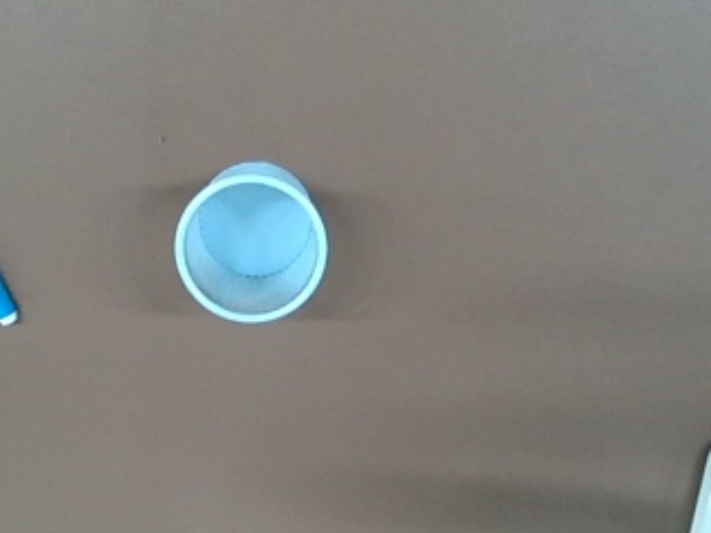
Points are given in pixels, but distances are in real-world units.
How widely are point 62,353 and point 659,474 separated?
459mm

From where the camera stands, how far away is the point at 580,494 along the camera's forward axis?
66.4cm

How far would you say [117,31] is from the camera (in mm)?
560

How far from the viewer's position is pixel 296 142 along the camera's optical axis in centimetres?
58.7

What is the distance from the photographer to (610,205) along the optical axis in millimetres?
614

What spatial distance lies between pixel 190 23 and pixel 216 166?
9.5 cm

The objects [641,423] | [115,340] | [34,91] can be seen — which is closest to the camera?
[34,91]

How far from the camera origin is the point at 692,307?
63.5 centimetres

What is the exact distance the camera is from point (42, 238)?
58.8cm

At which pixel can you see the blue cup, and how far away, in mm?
(252,243), 595 mm

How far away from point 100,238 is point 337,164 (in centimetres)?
17.5

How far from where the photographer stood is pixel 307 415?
63.2 centimetres

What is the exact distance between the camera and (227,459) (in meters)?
0.636

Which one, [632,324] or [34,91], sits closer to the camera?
[34,91]

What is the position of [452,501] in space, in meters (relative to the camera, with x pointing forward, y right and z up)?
(0.658, 0.073, -0.181)

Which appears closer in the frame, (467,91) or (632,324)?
(467,91)

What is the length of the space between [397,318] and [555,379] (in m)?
0.127

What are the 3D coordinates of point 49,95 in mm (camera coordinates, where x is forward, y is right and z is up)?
(566, -208, 116)
